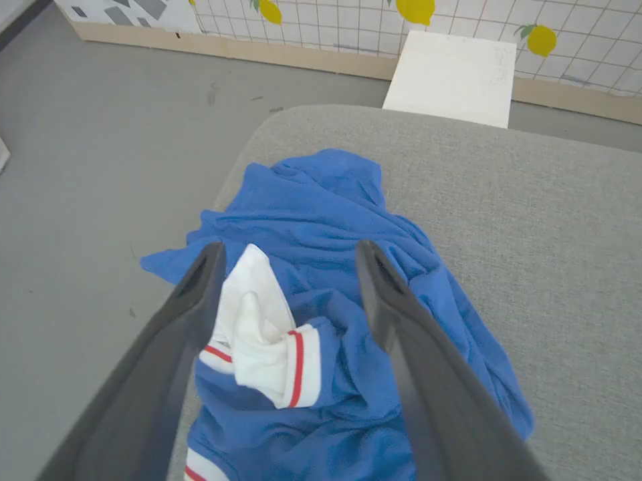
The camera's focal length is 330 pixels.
Input: Let me know the depth of the point at (114, 73). Give it in cm.
Output: Around 98.1 centimetres
Input: Let me know the depth of the point at (487, 50). Give it in cm.
Output: Around 69.5 centimetres
Input: Let me know the depth of the point at (60, 192). Give it in cm.
Output: Around 79.5 centimetres
